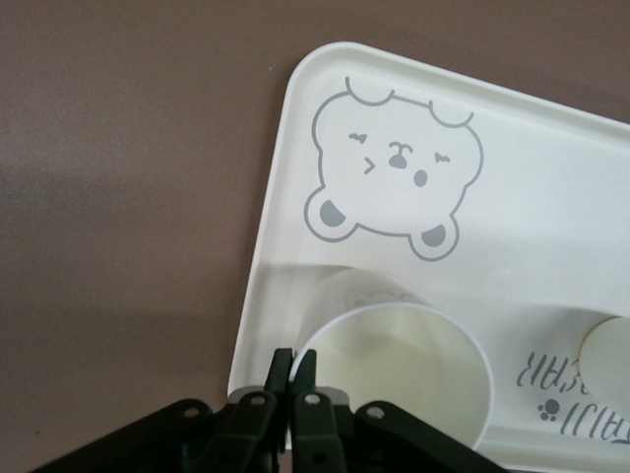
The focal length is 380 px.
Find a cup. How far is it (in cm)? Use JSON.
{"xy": [604, 352], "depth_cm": 23.1}
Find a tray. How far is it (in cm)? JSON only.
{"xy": [490, 209], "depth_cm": 22.6}
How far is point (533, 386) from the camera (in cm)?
24.3
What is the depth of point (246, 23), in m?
0.199
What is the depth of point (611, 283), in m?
0.244
